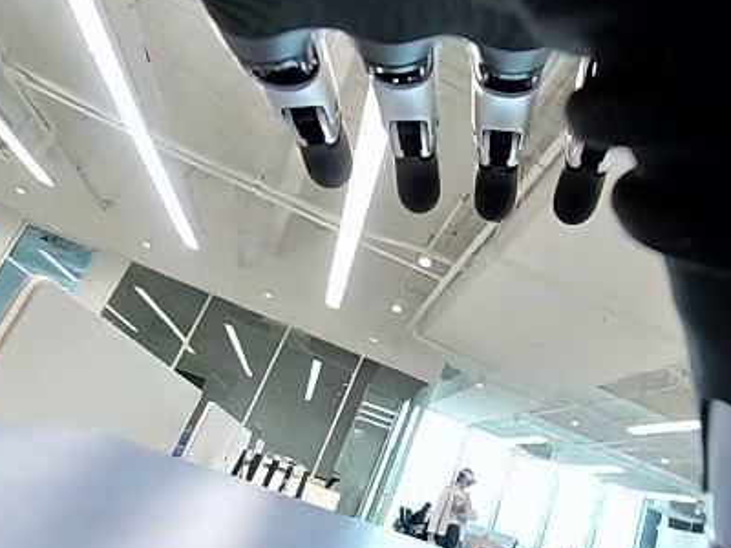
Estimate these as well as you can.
(1) how far away is the point at 490,192 from the camera in this shot
Measure in mm. Reply in plain English.
Solution: I'd estimate 198 mm.
(2) depth of the point at 84,486
Measure in mm. Reply in plain English.
Solution: The camera is 177 mm from the point at 84,486.
(3) depth of the point at 611,64
Measure in mm. Reply in plain English.
Solution: Roughly 61 mm.
